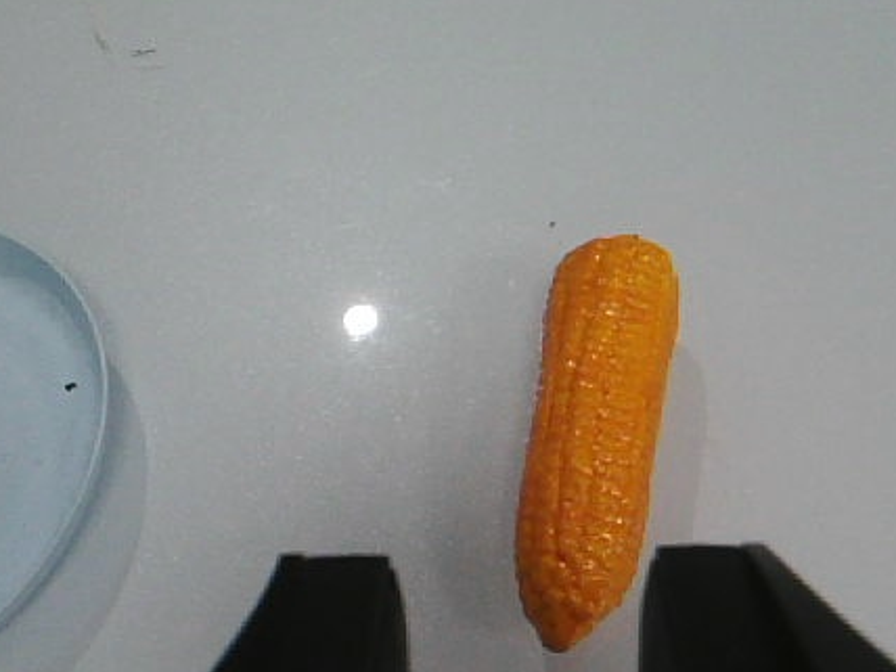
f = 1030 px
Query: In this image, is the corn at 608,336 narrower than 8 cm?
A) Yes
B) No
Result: A)
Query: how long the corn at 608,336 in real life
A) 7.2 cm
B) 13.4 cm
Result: B)
